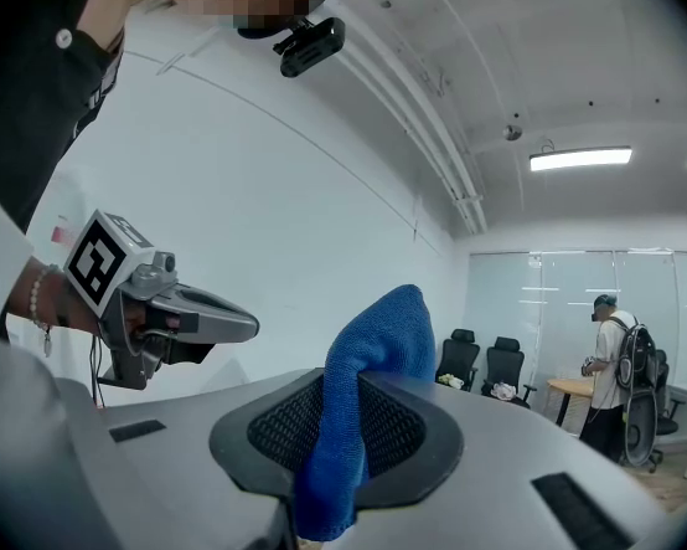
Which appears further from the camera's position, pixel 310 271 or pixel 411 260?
pixel 411 260

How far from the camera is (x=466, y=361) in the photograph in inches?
78.71

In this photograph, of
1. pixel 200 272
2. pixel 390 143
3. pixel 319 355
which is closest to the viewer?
pixel 200 272

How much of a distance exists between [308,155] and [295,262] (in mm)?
705

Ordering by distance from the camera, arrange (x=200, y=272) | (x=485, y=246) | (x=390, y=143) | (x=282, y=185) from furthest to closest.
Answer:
(x=485, y=246) > (x=390, y=143) > (x=282, y=185) > (x=200, y=272)

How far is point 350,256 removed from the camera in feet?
4.371

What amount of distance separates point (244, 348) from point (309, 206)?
884 mm

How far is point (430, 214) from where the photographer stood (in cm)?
222.4

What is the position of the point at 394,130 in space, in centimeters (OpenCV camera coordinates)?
(57.1, -161.7, 176.5)

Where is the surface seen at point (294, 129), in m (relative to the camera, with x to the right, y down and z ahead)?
(-0.318, -0.937, 1.019)

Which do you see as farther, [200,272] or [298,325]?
[298,325]

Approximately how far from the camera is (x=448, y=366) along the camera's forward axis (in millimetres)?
2128

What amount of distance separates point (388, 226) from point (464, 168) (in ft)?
3.365

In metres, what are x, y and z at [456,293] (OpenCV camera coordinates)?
(1.677, 0.273, 2.511)

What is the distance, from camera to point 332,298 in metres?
1.233

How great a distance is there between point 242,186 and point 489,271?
2980mm

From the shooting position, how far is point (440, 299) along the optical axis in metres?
2.390

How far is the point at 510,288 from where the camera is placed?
1995mm

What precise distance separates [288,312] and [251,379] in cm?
41.8

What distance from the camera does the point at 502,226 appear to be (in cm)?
222.5

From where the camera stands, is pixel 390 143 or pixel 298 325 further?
pixel 390 143

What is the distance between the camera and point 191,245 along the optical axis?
0.710 metres

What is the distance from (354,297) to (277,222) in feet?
2.404
